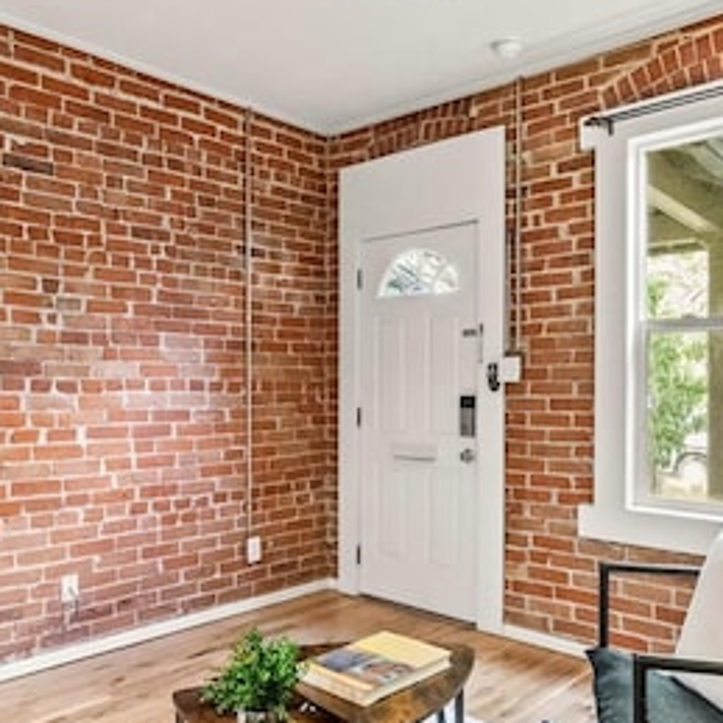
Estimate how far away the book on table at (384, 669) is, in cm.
193.8
